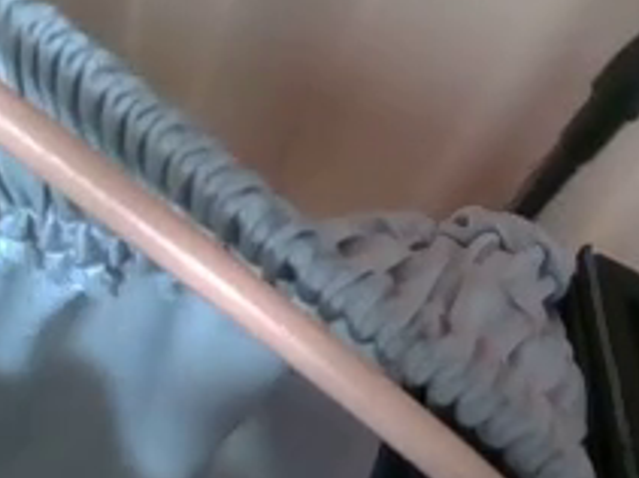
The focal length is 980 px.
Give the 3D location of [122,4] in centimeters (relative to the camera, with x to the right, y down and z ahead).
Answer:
(-17.5, -21.3, 97.0)

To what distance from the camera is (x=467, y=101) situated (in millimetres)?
966

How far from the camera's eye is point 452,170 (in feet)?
3.467

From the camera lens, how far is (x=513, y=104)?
94.7 centimetres

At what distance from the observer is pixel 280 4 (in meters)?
0.912

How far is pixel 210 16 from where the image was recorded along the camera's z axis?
951 mm

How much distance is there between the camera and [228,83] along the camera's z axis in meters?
1.020

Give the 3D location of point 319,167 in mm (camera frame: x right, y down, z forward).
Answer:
(4, -76, 1107)

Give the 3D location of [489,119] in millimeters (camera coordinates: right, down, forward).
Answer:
(169, -117, 977)

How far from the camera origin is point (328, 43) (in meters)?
0.934

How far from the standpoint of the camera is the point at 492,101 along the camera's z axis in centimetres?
96.1

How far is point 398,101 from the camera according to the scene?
0.985m
